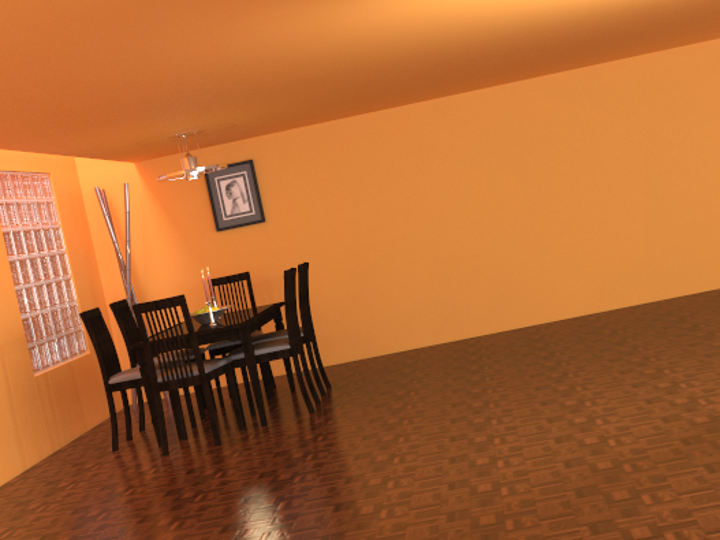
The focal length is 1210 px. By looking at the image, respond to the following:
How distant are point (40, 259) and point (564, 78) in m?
3.77

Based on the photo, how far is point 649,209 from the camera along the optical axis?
849cm

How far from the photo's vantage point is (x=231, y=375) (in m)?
6.61

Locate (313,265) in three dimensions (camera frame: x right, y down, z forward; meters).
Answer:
(-0.33, -0.03, 8.71)

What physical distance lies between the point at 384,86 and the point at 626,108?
7.37 feet

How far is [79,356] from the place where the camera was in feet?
26.7

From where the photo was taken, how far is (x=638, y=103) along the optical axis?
27.7 ft

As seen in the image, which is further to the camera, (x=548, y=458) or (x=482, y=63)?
(x=482, y=63)

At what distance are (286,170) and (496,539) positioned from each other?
5427 millimetres

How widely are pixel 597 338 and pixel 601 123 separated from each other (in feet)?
6.21

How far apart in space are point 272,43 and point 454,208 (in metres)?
4.17

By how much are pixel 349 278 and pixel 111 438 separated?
7.13 feet

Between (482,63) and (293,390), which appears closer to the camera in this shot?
(482,63)

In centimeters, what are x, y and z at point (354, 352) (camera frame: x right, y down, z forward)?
(-4, 59, 872)

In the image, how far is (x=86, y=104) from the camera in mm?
5222

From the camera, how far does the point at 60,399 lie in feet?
24.8

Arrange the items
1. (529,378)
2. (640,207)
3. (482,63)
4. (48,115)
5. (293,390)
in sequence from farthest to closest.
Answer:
(640,207) > (293,390) > (482,63) > (529,378) > (48,115)

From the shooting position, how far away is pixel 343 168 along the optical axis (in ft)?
28.4

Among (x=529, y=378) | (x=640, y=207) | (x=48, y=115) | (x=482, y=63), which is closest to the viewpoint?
(x=48, y=115)

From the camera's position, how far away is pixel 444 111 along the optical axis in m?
8.56

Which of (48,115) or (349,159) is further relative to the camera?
(349,159)

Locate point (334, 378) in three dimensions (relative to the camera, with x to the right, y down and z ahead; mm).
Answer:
(-170, 713, 8006)

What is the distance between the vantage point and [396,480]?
4597 mm
